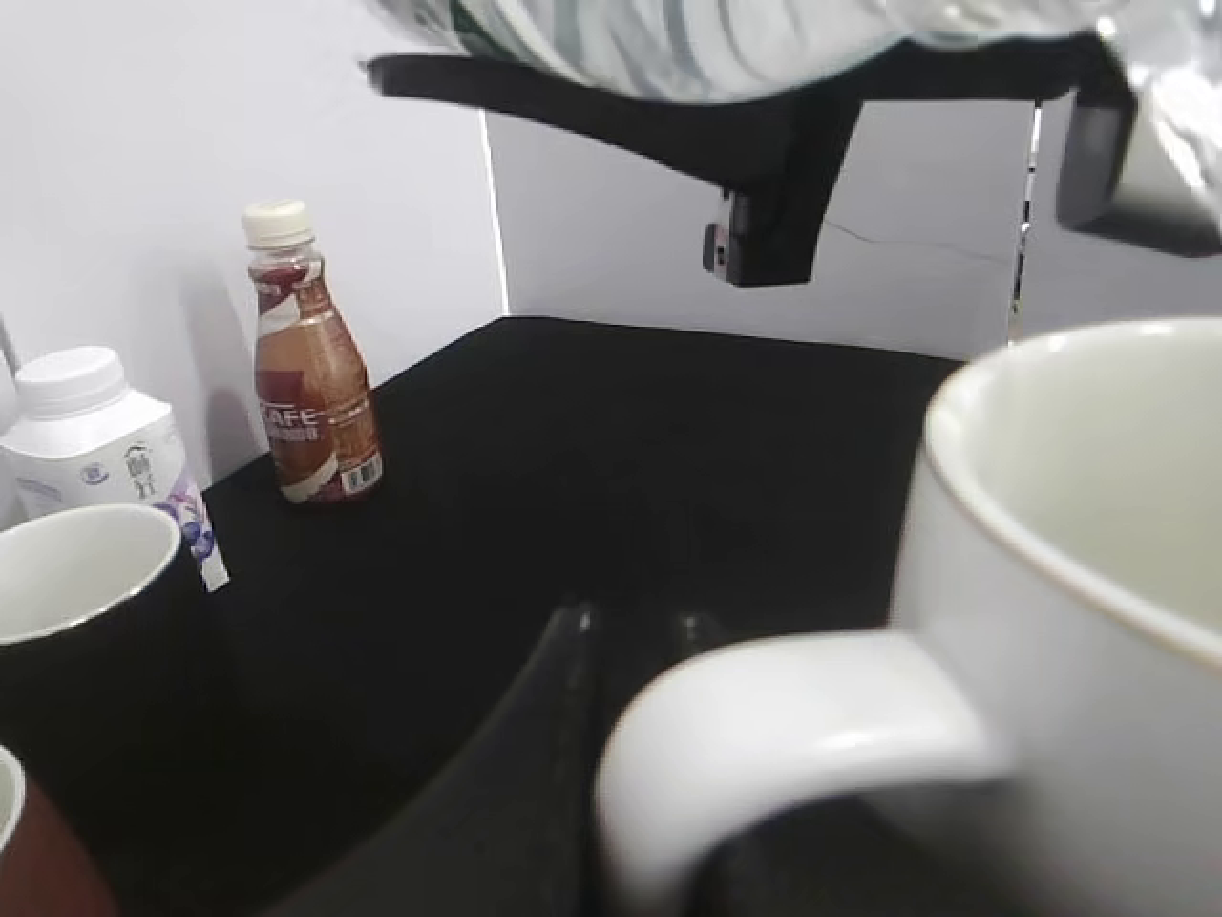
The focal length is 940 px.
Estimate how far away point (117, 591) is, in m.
0.350
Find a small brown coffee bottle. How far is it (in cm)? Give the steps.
Pixel: (310, 365)
Opposite edges: (283, 203), (331, 501)
Span in pixels = √((331 − 283)² + (501 − 203)²) = 302 px
Physical span ≈ 15.9 cm
Depth = focal length × physical span ÷ span in pixels = 940 × 15.9 ÷ 302 = 49.5 cm
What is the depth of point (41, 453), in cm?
39.3
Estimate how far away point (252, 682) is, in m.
0.386
